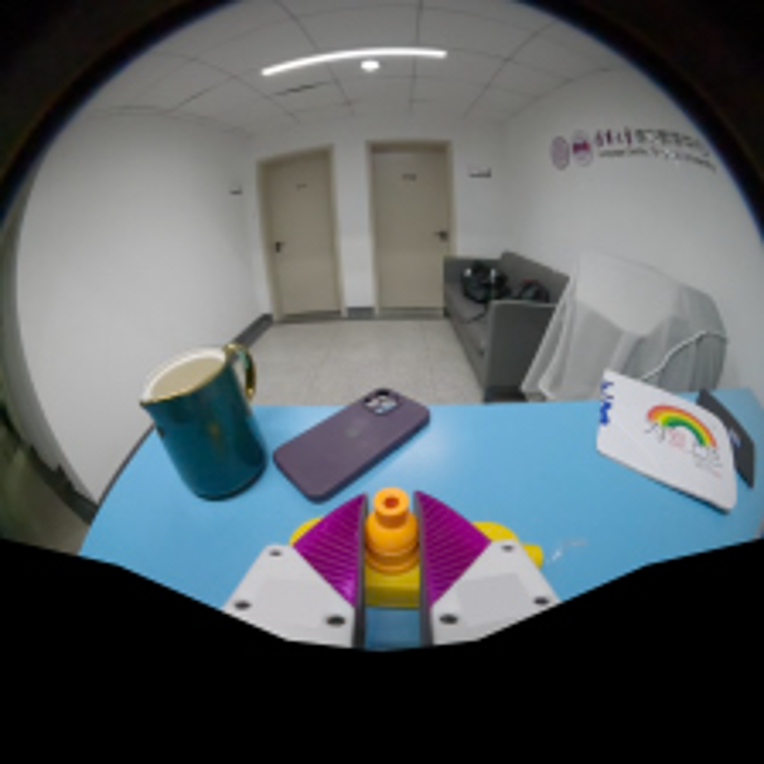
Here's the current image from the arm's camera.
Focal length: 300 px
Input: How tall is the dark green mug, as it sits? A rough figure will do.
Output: 115 mm
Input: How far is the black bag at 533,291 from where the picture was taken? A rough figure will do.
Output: 1849 mm
